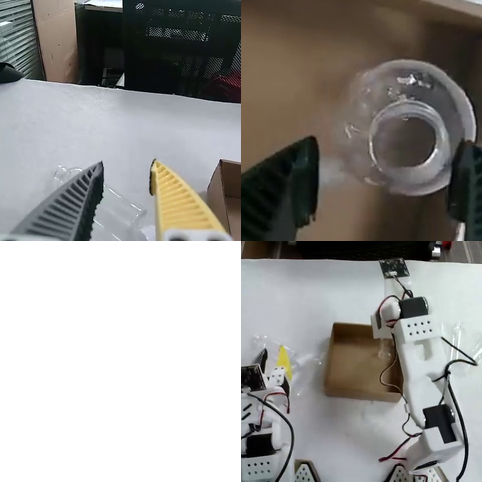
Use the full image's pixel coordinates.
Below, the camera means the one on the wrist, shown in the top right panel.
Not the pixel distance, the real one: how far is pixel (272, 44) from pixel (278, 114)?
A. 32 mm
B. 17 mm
A
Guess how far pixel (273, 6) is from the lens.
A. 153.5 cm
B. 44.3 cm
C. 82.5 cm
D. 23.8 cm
D
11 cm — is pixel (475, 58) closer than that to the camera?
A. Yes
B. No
B
